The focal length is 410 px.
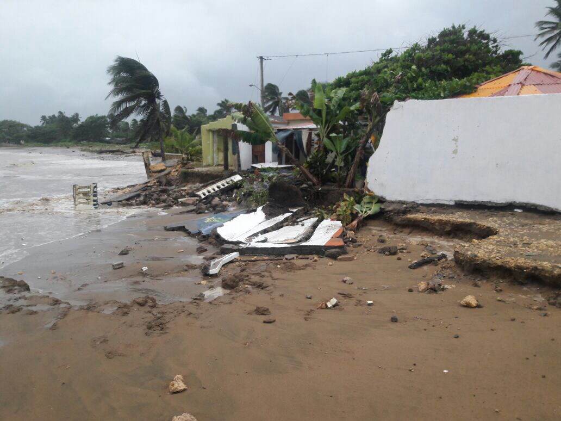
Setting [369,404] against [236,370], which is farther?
[236,370]

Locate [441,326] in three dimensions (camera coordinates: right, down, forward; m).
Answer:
(1.60, 1.16, 4.07)

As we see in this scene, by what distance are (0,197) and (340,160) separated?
18285 mm

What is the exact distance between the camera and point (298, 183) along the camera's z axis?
1184 cm

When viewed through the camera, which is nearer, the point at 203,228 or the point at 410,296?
the point at 410,296

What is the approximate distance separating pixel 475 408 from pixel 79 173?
37.3 meters

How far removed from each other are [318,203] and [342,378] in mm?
7988

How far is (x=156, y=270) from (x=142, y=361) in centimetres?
344

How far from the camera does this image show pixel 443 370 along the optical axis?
3311 mm

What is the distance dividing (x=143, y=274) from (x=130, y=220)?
6410mm

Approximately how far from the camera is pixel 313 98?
11.2 m

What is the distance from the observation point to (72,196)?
20.8 m

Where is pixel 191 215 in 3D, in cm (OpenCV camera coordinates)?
(-285, 16, 1302)

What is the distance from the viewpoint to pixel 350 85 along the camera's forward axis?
14.7 meters

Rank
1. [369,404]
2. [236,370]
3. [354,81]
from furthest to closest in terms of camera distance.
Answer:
[354,81] > [236,370] > [369,404]

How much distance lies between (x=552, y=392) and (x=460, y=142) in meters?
5.99

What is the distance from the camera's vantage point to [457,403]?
9.55 feet

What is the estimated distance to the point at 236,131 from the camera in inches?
476

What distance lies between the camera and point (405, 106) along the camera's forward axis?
8727mm

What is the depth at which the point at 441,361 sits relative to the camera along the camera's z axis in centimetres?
343

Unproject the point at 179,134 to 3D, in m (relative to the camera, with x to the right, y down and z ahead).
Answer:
(-8.02, -6.03, 32.50)

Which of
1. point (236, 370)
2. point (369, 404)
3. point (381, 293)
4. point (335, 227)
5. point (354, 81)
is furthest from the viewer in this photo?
point (354, 81)
